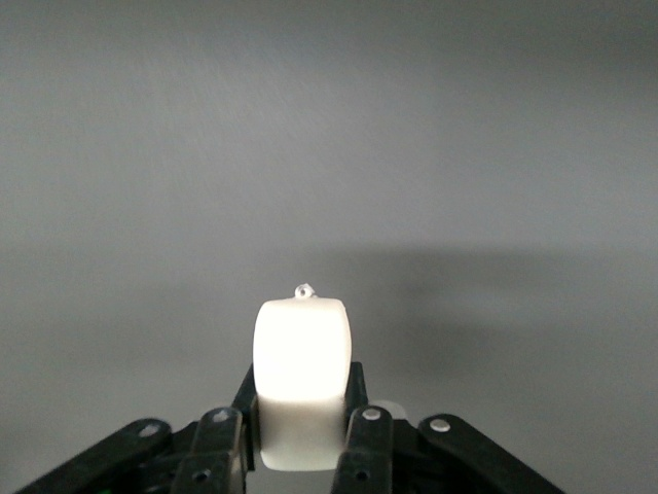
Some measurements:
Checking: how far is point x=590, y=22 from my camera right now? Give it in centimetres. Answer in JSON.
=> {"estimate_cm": 28.2}
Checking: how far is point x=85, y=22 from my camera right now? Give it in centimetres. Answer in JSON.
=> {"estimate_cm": 29.3}
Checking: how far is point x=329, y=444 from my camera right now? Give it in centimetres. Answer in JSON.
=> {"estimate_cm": 13.8}
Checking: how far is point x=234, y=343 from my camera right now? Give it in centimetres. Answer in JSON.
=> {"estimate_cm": 33.0}
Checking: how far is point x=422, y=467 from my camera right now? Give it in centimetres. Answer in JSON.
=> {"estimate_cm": 10.6}
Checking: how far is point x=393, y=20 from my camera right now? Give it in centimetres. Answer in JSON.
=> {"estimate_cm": 28.7}
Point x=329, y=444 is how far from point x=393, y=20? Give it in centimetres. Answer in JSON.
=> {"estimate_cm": 28.1}
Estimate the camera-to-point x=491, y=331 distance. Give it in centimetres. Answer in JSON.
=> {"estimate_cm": 32.1}
